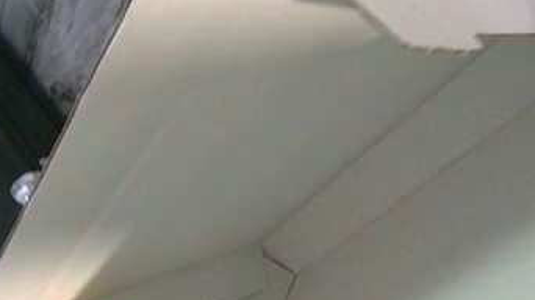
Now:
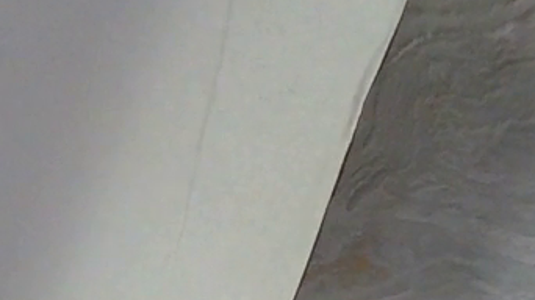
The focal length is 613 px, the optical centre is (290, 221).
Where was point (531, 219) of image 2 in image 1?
out of view
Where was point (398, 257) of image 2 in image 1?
out of view
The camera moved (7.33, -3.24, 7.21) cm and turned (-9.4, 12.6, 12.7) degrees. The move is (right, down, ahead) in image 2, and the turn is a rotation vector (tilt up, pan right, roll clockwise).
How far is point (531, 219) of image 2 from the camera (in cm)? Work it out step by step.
In image 1: out of view, so can't triangulate
Depth by eye ≈ 15.9 cm
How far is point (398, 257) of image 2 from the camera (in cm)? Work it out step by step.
In image 1: out of view, so can't triangulate
Depth by eye ≈ 17.7 cm
